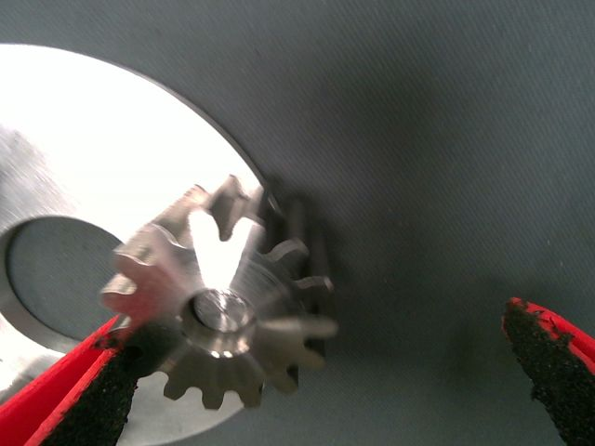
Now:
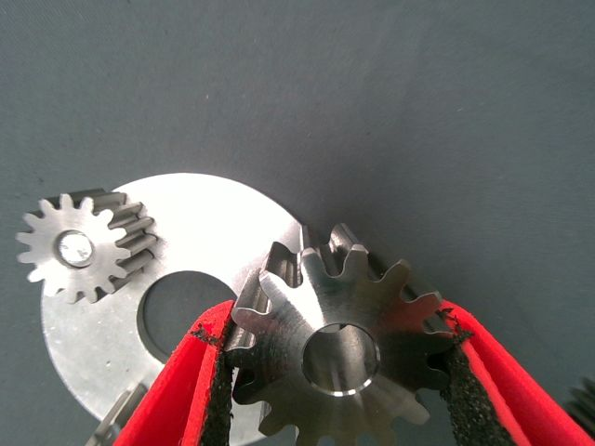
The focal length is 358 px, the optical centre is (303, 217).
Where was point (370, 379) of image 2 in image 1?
moved
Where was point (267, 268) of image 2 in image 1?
on the gripper
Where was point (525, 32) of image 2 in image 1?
out of view
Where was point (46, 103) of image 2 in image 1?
out of view
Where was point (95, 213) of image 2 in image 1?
out of view
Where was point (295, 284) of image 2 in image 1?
moved
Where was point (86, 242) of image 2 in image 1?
out of view
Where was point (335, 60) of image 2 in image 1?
out of view
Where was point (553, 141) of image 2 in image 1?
out of view
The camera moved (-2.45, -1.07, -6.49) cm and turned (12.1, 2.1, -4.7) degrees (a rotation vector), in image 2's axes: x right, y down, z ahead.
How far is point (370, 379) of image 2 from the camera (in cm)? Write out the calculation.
Same point in image 1: it moved, so can't triangulate
Depth by eye ≈ 7.7 cm
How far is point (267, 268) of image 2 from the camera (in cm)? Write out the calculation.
Same point in image 1: it moves with the camera, so can't triangulate
Depth by eye ≈ 7.8 cm
